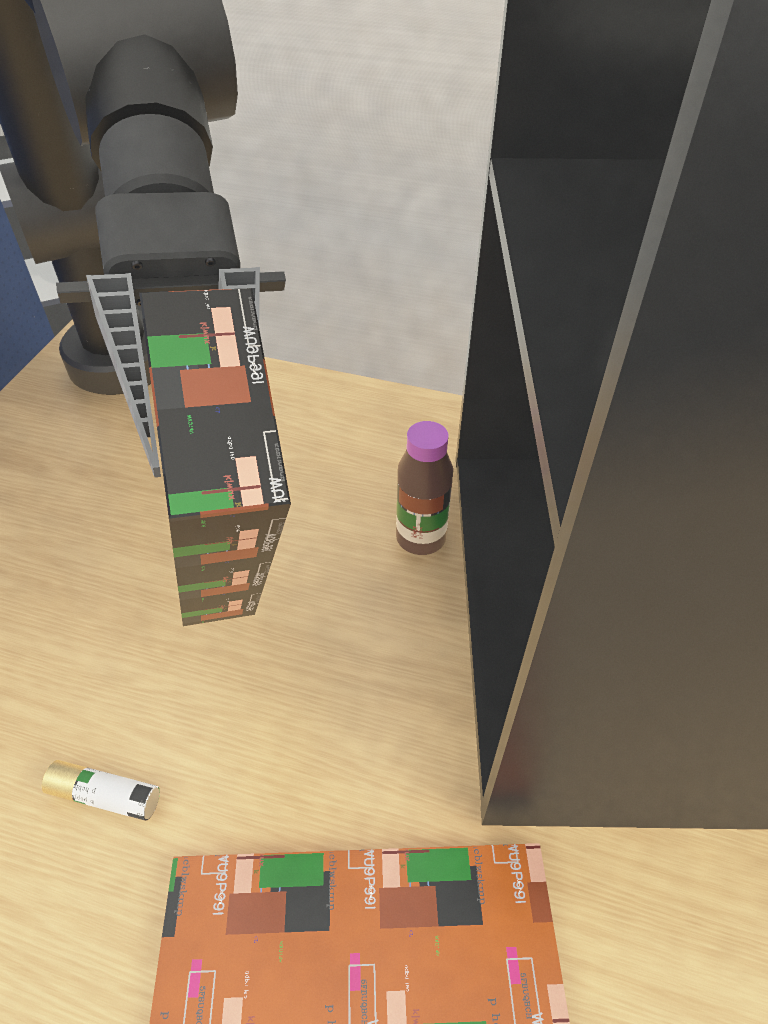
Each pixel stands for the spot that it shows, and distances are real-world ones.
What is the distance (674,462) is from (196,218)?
258 millimetres

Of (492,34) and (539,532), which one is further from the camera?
(492,34)

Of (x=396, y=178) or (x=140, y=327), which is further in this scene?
(x=396, y=178)

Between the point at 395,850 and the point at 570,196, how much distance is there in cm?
40.0

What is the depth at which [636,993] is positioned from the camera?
0.407m

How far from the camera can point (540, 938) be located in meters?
0.411

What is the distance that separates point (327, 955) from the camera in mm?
405

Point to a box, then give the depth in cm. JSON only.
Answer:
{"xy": [216, 447], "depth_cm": 24.4}

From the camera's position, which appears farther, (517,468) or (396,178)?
(396,178)

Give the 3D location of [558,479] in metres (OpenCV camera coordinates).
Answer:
(0.066, -0.012, 0.282)

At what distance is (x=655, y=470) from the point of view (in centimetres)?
22.5

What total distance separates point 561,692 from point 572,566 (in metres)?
0.095

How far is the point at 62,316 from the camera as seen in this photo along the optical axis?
2.167 meters

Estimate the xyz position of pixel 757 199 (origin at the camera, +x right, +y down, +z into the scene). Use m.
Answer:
(0.082, -0.068, 0.162)

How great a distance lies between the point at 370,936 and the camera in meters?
0.411

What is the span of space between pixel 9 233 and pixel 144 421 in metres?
0.578

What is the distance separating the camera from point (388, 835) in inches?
18.18

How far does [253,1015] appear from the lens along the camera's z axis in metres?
0.387
